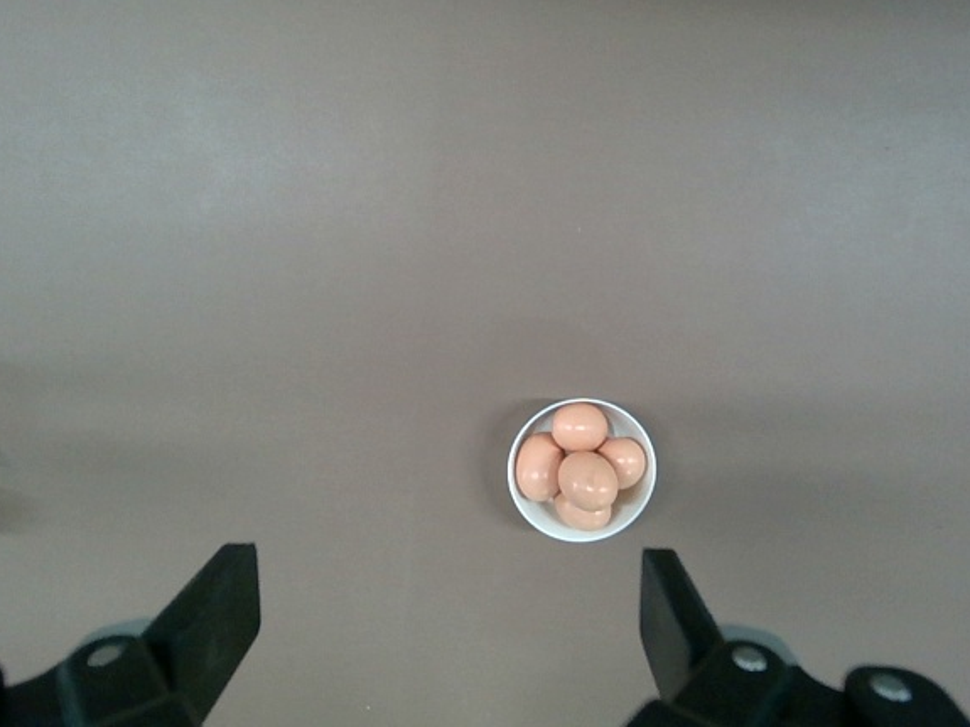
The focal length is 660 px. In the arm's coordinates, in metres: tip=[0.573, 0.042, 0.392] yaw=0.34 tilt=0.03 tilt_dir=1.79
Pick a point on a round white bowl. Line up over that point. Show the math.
Round white bowl: at (628, 518)
Spot straight below the gripper: (479, 355)
Error right in the image ~ 0.118 m
Error up in the image ~ -0.130 m
Image right, in the arm's axes = (cos(yaw), sin(yaw)) = (cos(0.34), sin(0.34)) = (0.943, 0.333)
Image up, in the arm's axes = (-sin(yaw), cos(yaw)) = (-0.333, 0.943)
Move = error right * image right + error up * image up = 0.118 * (0.943, 0.333) + (-0.130) * (-0.333, 0.943) = (0.155, -0.083) m
Goal = tip + move = (0.573, 0.042) + (0.155, -0.083) = (0.728, -0.041) m
Length of the move = sqrt(0.155**2 + (-0.083)**2) = 0.176 m
Lined up to begin with (within 0.02 m)? 0.176 >= 0.02, so no
